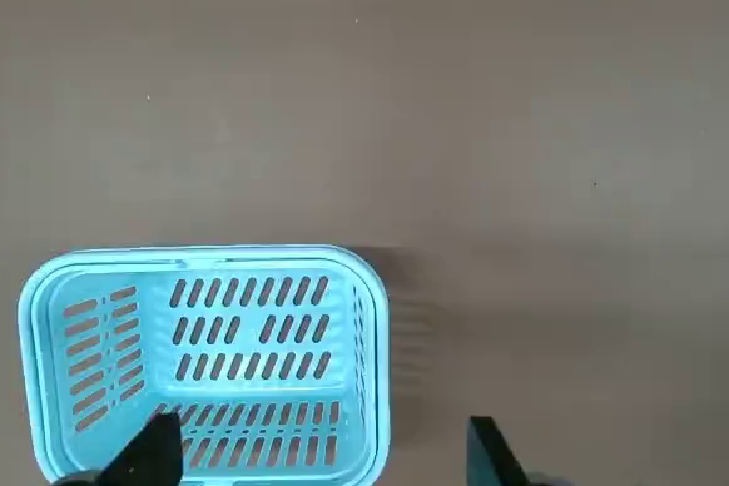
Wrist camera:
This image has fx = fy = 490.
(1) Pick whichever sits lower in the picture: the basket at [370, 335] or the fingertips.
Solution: the fingertips
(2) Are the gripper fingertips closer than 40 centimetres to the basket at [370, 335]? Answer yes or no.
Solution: yes
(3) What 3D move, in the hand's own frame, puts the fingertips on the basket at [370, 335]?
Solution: right by 1.9 centimetres, down by 4.4 centimetres and forward by 26.9 centimetres
